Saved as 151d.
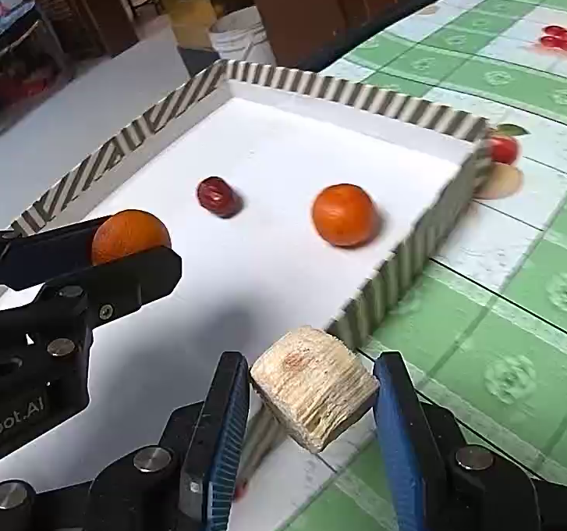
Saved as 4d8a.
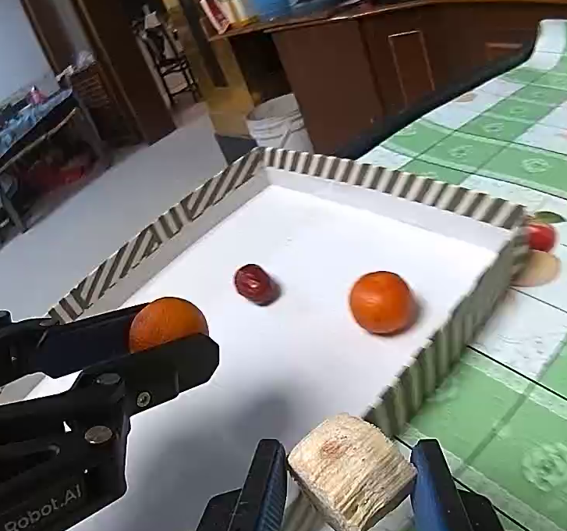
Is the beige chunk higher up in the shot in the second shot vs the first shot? No.
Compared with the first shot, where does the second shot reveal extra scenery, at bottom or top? Top.
